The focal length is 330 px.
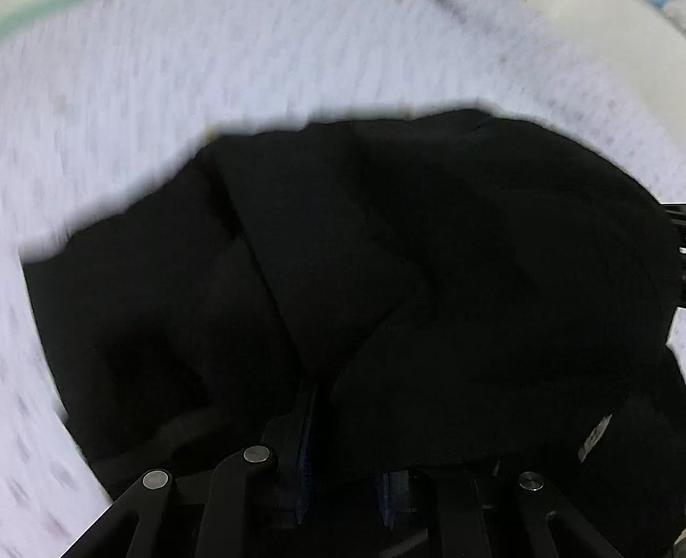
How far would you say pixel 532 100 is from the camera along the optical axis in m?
0.51

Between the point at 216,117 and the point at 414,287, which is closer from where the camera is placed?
the point at 414,287

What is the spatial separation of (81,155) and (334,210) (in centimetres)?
25.8

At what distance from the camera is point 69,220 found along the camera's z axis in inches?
7.64

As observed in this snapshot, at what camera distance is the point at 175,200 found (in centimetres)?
18.0

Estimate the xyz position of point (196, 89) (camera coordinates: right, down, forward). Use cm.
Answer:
(-15.3, -20.1, 28.8)

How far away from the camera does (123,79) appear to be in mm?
271

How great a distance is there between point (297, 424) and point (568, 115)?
0.73 metres

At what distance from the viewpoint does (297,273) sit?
0.14 meters

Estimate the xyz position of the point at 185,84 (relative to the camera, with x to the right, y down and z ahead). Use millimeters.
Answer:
(-169, -211, 288)

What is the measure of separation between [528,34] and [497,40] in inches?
3.79

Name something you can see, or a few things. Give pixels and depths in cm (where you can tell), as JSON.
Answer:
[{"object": "large black garment", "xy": [406, 268], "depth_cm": 13.5}, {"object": "bed", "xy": [189, 95], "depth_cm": 28.2}, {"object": "white label", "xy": [593, 436]}]

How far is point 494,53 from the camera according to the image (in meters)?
0.56

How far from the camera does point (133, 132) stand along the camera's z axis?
0.24 m

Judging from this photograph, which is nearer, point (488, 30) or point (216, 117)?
point (216, 117)

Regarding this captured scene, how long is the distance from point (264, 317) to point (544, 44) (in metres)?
0.86

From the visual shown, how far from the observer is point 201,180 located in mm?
186

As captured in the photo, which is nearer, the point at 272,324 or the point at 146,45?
the point at 272,324
